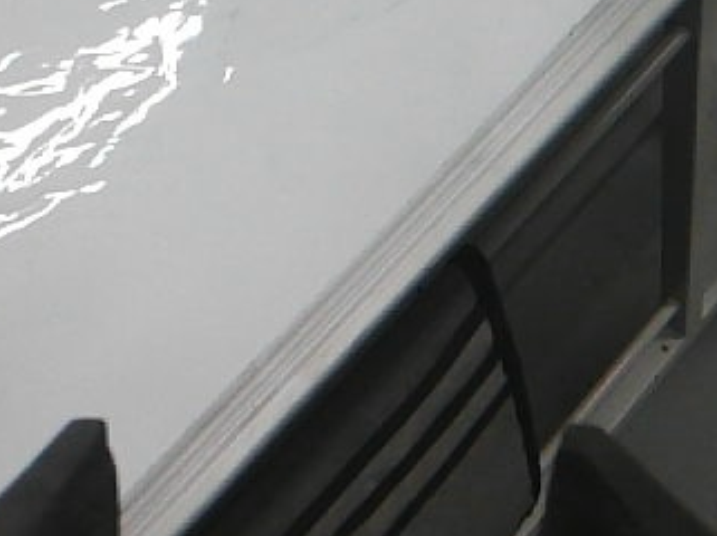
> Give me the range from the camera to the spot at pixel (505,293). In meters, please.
0.52 m.
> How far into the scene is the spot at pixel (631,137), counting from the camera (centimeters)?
54 cm.
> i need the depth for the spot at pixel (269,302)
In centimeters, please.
32 cm.
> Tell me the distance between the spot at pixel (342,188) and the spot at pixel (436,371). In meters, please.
0.17 m.
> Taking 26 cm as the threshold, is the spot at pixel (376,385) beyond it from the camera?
Yes.
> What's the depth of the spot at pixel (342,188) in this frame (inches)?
13 in.
